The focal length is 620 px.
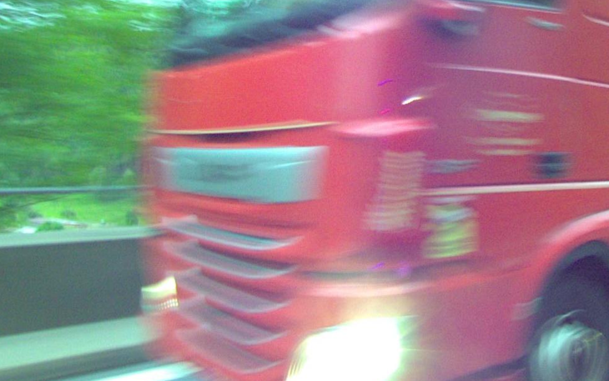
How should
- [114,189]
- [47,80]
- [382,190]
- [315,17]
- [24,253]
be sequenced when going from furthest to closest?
[47,80] → [114,189] → [24,253] → [315,17] → [382,190]

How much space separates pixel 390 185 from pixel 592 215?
3.63ft

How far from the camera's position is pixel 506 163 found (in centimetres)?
266

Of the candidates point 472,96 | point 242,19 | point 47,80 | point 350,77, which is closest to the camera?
point 472,96

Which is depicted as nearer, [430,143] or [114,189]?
[430,143]

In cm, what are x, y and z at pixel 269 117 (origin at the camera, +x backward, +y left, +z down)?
(-360, 20, -41)

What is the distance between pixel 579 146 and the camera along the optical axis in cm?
293

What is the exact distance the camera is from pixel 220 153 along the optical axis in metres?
4.18

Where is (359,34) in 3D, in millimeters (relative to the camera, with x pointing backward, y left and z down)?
(-2909, -261, -713)

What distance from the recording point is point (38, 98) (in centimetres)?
1732

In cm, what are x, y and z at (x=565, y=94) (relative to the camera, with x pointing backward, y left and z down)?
(-287, -127, -44)

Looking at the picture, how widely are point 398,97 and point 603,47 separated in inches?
49.2

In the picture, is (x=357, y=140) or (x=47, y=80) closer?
(x=357, y=140)

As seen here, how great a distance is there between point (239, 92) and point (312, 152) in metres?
0.96

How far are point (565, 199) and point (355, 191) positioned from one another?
1016 millimetres

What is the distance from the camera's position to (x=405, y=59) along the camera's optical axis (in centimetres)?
267

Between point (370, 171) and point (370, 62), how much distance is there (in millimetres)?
495

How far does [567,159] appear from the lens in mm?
2920

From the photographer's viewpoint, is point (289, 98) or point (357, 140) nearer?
point (357, 140)

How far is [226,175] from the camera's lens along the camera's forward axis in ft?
13.6

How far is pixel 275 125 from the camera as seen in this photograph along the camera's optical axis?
3.55 m

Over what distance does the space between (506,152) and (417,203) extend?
466 millimetres

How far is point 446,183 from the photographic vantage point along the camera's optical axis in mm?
2505
